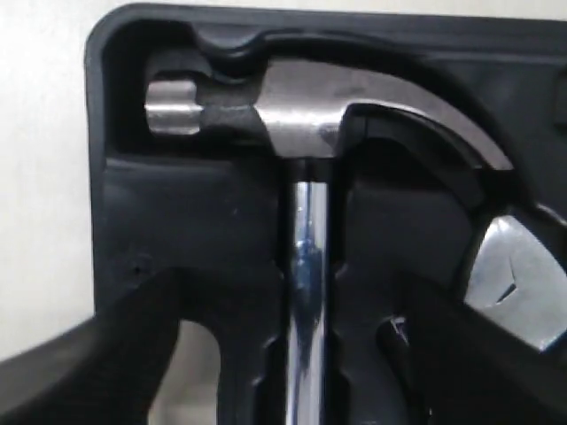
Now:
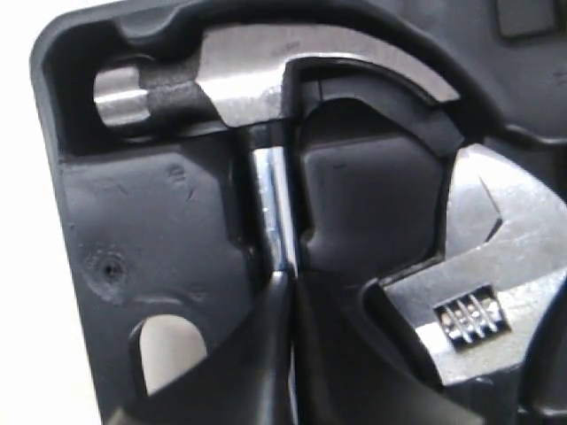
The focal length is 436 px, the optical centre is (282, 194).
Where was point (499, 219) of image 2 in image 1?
[513, 284]
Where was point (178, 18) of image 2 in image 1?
[256, 38]
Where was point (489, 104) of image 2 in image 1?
[528, 183]
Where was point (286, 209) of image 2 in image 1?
[321, 240]
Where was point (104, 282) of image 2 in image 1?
[130, 282]
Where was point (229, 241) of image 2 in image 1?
[265, 262]
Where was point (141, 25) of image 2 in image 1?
[217, 37]
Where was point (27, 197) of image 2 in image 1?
[42, 172]
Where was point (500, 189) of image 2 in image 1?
[520, 259]
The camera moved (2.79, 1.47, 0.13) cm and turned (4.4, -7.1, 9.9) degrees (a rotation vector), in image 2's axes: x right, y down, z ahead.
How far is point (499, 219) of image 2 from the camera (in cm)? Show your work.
Match in image 1: (513, 284)
Lens distortion: small
Without the rotation = (513, 284) rotated by (-4.4, 7.1, -9.9) degrees = (609, 278)
Parallax in x = 609 − 499 = 110 px
Pixels from centre = 609 − 282 = 327 px
Depth = (focal length × move right − pixels from centre × move ahead) / parallax = (436 × 2.79 − 327 × 0.13) / 110 = (1216.44 − 42.51) / 110 = 1173.93 / 110 = 10.7 cm
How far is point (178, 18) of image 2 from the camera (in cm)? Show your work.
Match in image 1: (256, 38)
Lens distortion: small
Without the rotation = (256, 38) rotated by (-4.4, 7.1, -9.9) degrees = (287, 77)
Parallax in x = 287 − 178 = 109 px
Pixels from centre = 287 − 282 = 5 px
Depth = (focal length × move right − pixels from centre × move ahead) / parallax = (436 × 2.79 − 5 × 0.13) / 109 = (1216.44 − 0.65) / 109 = 1215.79 / 109 = 11.2 cm
